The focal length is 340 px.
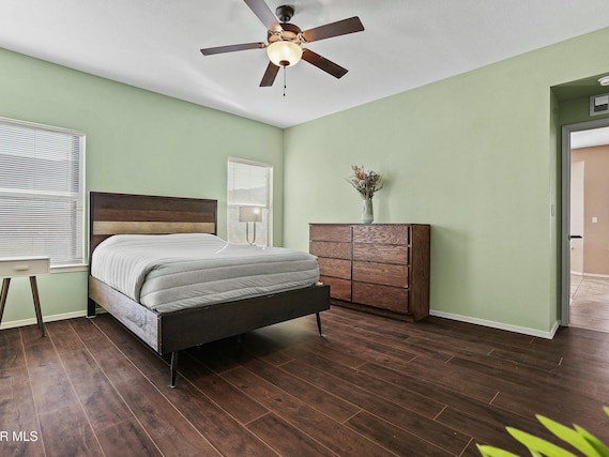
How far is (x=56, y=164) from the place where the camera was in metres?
3.56

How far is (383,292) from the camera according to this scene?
3765 millimetres

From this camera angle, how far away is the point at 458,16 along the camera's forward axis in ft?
8.72

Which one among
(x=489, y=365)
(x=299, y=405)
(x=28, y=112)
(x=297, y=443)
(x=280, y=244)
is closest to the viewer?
(x=297, y=443)

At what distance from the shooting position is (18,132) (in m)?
3.33

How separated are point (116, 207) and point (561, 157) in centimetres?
483

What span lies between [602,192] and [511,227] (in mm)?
4692

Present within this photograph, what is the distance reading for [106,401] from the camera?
2005 millimetres

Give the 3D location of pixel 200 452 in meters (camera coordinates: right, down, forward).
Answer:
(-0.48, 1.04, 1.59)

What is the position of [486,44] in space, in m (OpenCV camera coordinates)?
(1.64, -1.66, 3.05)

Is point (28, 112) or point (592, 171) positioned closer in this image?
point (28, 112)

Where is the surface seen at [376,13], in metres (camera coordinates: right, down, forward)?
(0.56, -1.67, 2.64)

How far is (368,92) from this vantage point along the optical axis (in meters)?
4.17

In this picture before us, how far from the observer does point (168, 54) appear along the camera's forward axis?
327 cm

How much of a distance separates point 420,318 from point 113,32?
4.01 meters

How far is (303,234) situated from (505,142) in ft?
9.93

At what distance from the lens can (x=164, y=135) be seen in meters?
4.30

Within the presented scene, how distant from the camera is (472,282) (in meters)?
3.57

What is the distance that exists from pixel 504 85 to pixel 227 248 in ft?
10.5

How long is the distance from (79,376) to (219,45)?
9.54 ft

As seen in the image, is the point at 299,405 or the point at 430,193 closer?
the point at 299,405

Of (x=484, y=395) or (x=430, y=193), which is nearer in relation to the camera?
(x=484, y=395)

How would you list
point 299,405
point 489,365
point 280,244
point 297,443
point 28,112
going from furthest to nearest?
point 280,244 → point 28,112 → point 489,365 → point 299,405 → point 297,443
